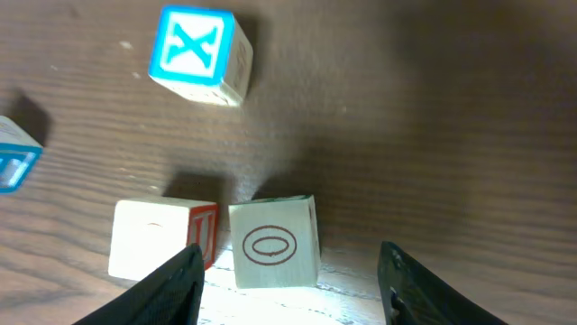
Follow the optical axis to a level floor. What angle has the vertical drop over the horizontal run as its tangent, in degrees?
81
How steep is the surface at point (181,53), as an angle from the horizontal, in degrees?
0
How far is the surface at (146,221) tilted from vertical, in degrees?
88
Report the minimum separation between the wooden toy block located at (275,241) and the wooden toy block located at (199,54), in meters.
0.043
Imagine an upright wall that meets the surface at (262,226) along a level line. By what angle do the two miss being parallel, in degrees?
85
